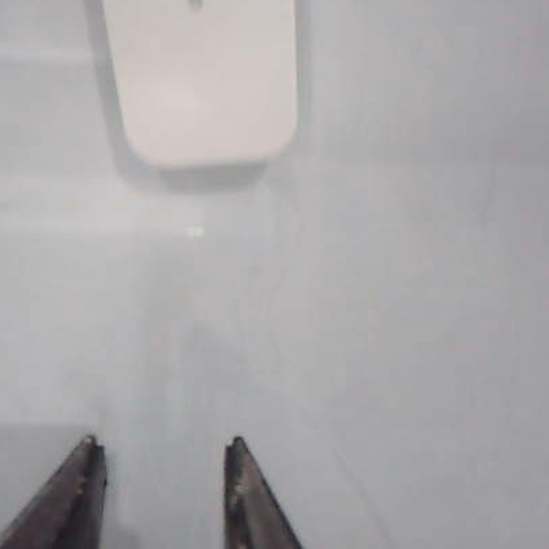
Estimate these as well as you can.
1. Are my fingertips within 0.3 m of the glossy pale board located at (413, 296)?
Yes
